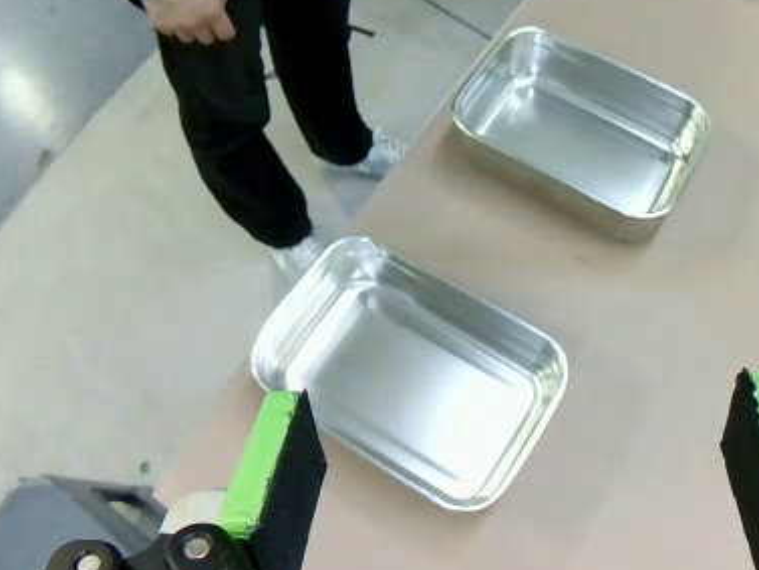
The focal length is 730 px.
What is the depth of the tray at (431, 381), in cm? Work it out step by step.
Real size ≈ 13.0 cm
Opposite edges: (358, 453), (456, 289)
Size in pixels = √((456 - 358)² + (453 - 289)²) = 191 px
Distance = focal length · real size / size in pixels = 730 · 13.0 / 191 = 49.7 cm
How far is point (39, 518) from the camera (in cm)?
82.6
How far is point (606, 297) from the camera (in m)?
0.54
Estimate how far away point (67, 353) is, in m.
1.43
